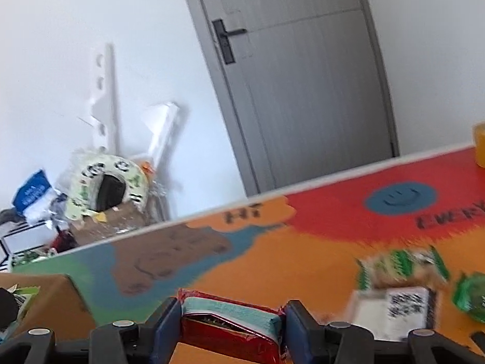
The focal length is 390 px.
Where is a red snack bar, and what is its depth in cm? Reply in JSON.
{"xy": [227, 332], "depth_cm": 12.3}
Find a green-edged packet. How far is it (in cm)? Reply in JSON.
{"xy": [399, 266], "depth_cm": 30.2}
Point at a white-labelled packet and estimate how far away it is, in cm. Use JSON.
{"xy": [402, 314], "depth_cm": 24.3}
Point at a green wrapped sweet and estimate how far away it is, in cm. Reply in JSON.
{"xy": [482, 296], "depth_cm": 22.6}
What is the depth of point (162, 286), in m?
0.432
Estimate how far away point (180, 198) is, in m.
2.052
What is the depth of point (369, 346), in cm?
8.4
